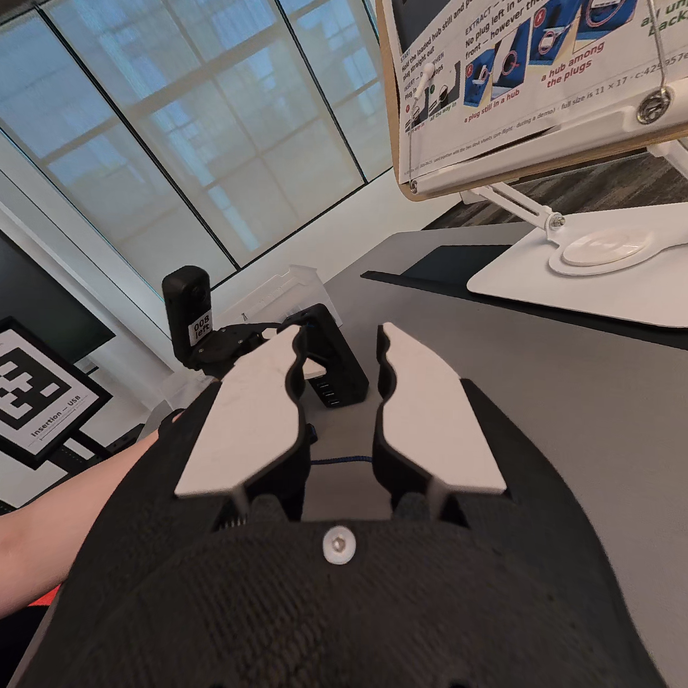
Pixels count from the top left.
Are the camera and the point at 240,537 separated by more than 0.4ft?
(A) No
(B) Yes
A
Is the point at 326,22 less than 4ft away from where the picture was taken?
(A) No
(B) Yes
A
Taking 20ft as the threshold, is the point at 365,140 beyond it from the camera?
(A) Yes
(B) No
B
What's the range from the camera to the point at 0,180?
(A) 27.0ft
(B) 10.5ft
(C) 16.8ft
(D) 6.5ft
D
